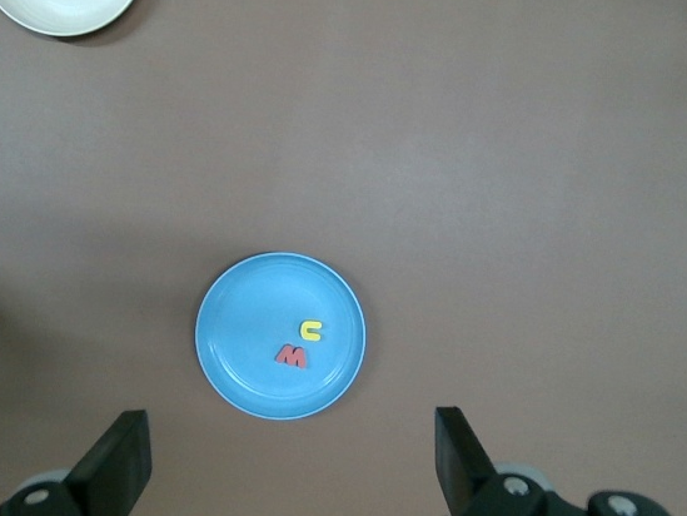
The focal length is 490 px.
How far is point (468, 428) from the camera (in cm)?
13.2
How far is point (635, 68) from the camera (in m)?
0.564
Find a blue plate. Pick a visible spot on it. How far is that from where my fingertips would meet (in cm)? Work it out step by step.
Where the fingertips would meet: pixel (293, 415), depth ≈ 16.4 cm
Blue plate: pixel (279, 330), depth ≈ 57.9 cm
Ahead = object depth - fingertip depth = 57.9 - 16.4 = 41.5 cm
Right of the fingertips ≈ -4.4 cm
Down from the fingertips ≈ 4.9 cm
Straight-line distance = sqrt(ahead^2 + right^2 + down^2) = sqrt(41.5^2 + (-4.4)^2 + 4.9^2) = 42.0 cm
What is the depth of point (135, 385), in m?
0.591
